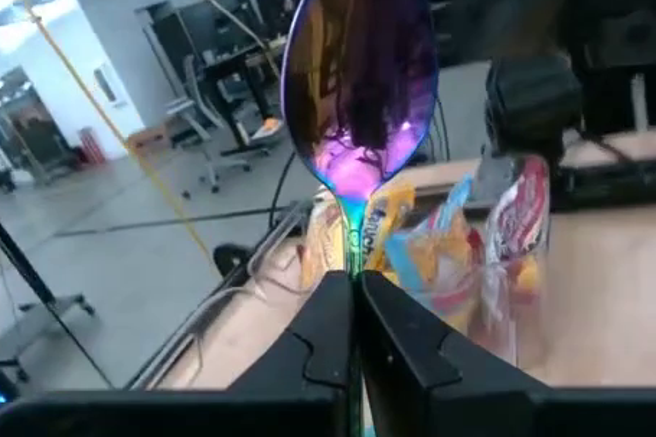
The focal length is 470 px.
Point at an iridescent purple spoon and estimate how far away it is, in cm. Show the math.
Pixel: (362, 74)
Edge pixels: (283, 111), (433, 111)
Size in the image = 433 - 283 = 150 px
Real size: about 3.5 cm
Distance = focal length * real size / size in the image = 470 * 3.5 / 150 = 11.0 cm
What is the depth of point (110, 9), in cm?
542.8
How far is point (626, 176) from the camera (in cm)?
47.7
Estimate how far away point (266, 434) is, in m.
0.04
